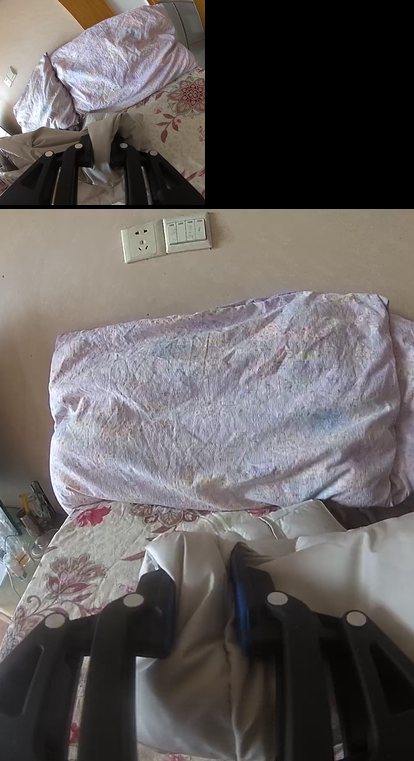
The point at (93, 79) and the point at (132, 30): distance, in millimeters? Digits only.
224
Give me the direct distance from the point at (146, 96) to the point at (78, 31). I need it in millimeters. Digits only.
406
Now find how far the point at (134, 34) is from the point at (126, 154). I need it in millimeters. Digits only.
336
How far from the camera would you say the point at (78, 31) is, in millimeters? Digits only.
352
